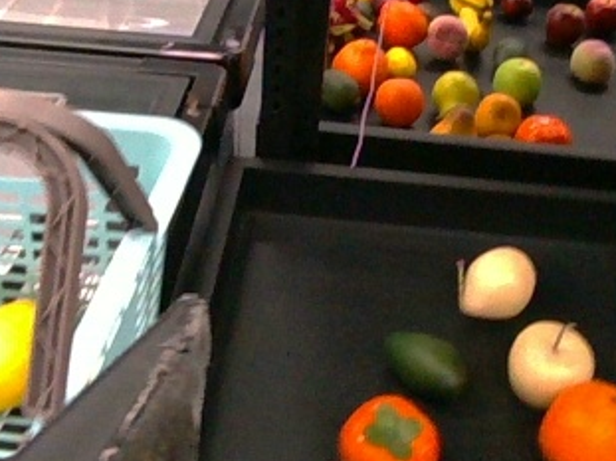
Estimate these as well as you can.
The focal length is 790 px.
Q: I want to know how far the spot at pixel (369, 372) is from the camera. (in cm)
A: 83.2 cm
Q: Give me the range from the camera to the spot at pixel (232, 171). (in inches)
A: 39.0 in
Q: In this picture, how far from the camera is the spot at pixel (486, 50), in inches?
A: 58.4 in
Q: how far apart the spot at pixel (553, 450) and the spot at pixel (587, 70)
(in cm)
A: 88.8 cm
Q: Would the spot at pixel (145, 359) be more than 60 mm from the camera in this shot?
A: yes
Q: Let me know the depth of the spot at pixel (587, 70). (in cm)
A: 140.2 cm
